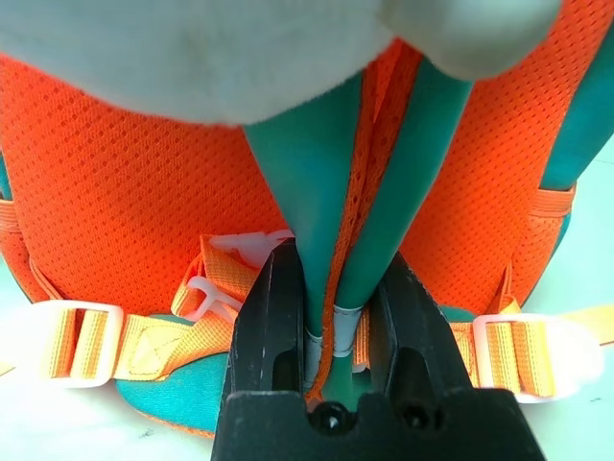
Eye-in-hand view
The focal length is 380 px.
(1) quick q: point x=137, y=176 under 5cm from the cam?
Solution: nope
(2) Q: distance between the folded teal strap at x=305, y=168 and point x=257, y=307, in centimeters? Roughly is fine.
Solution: around 3cm
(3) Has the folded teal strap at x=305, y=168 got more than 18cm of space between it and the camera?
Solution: nope
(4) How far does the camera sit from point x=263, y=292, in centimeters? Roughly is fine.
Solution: around 9cm
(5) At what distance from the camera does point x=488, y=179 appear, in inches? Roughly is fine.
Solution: around 5in
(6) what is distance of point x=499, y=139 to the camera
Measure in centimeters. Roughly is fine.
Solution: around 11cm
